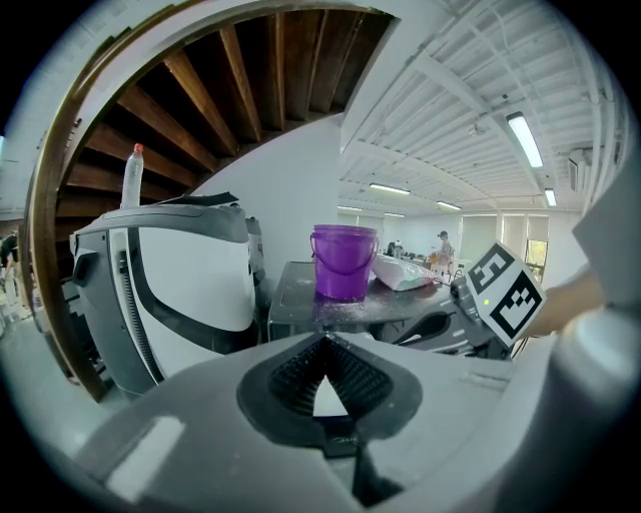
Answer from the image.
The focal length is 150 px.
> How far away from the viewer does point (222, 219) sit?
380 mm.
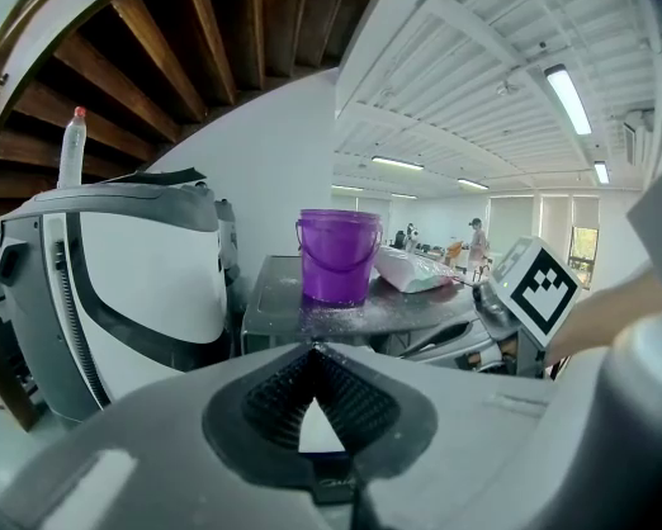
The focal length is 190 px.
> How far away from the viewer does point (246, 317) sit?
259 mm.
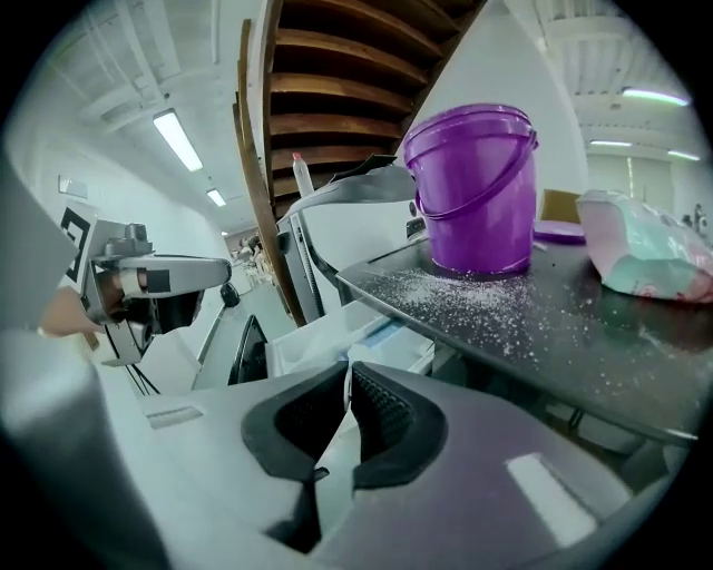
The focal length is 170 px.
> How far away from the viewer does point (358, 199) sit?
447 mm.
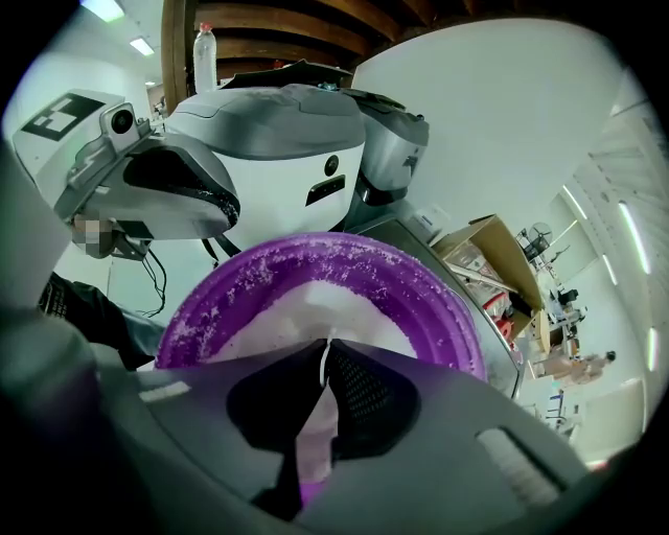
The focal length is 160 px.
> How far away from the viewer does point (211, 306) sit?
67 mm.
